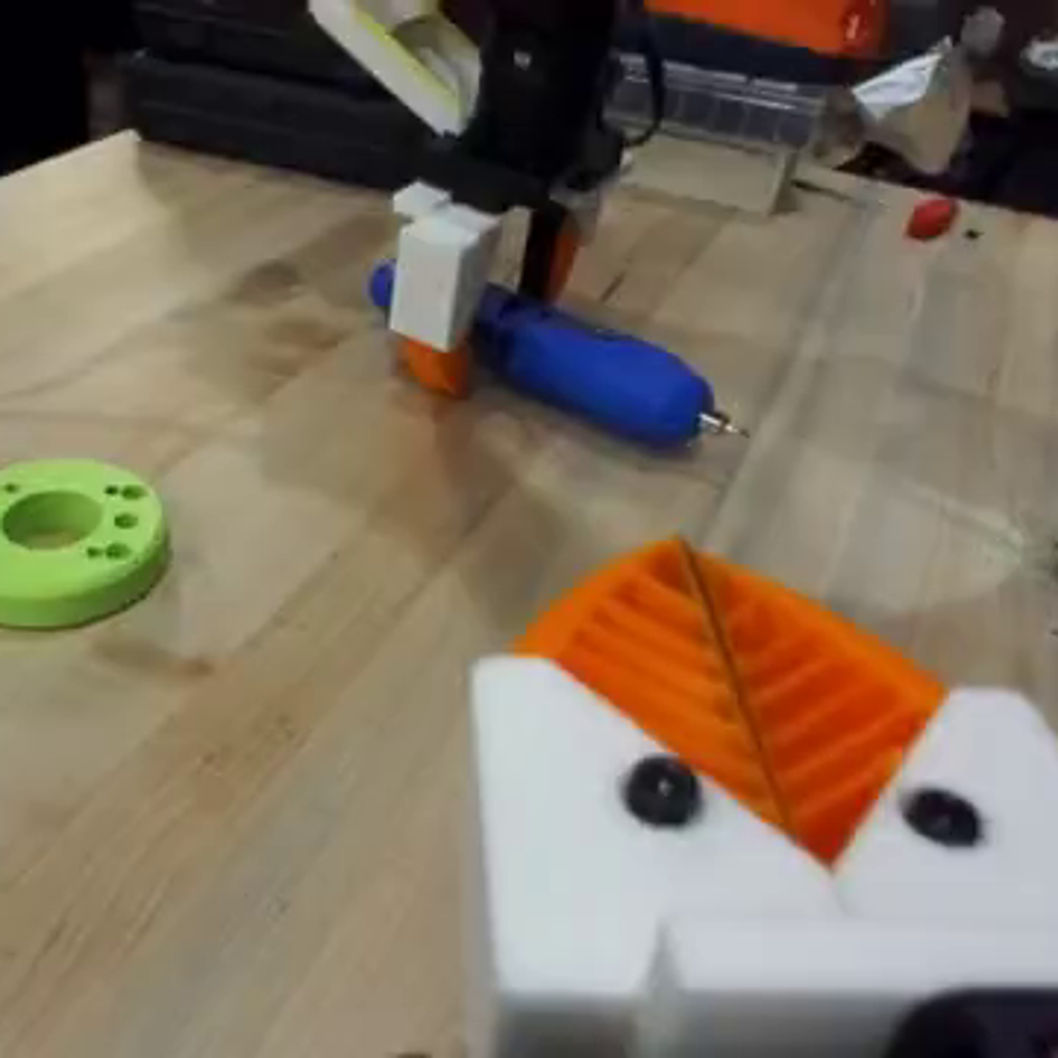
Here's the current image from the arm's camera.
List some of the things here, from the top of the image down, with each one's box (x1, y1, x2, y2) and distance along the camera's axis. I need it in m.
1. black case: [120, 53, 429, 191], 0.771 m
2. clear plastic container: [605, 53, 829, 150], 0.777 m
3. small red object: [908, 197, 958, 241], 0.793 m

